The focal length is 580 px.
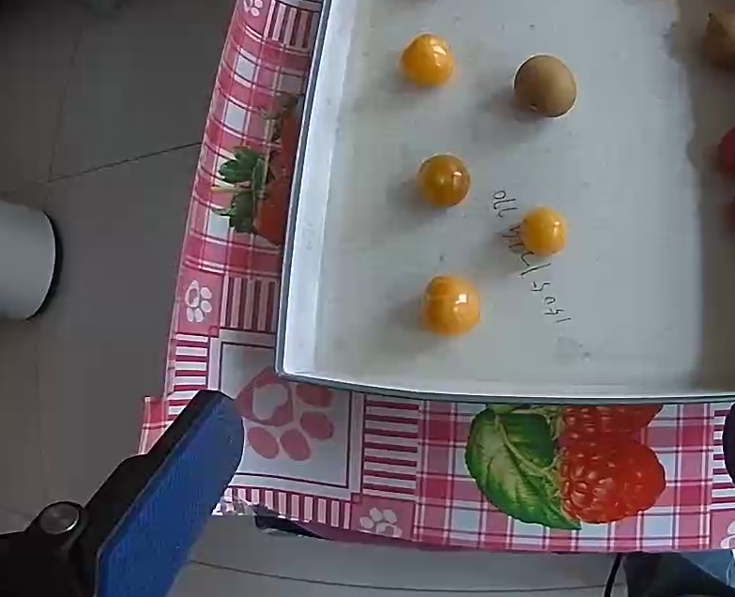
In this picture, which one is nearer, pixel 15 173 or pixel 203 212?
pixel 203 212

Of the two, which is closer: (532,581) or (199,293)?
(199,293)

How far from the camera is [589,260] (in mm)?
227

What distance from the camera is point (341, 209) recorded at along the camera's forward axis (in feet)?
0.881

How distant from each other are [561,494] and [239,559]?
0.825m

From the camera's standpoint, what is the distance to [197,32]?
3.446 feet

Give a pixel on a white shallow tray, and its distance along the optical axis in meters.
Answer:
(324, 113), 0.265 meters

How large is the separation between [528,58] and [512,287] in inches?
4.29

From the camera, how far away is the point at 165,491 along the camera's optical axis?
8.4 centimetres

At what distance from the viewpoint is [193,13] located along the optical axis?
1.062m

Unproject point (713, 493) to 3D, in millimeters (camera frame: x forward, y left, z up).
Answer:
(200, -138, -86)

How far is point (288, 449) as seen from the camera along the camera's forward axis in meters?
0.265

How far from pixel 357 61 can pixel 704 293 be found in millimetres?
200

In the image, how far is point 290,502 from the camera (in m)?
0.262

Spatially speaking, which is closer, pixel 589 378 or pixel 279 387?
pixel 589 378

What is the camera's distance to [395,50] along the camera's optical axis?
27.0 cm

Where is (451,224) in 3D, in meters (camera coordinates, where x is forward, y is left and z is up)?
(0.249, -0.036, 0.032)

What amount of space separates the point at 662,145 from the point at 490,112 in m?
0.080
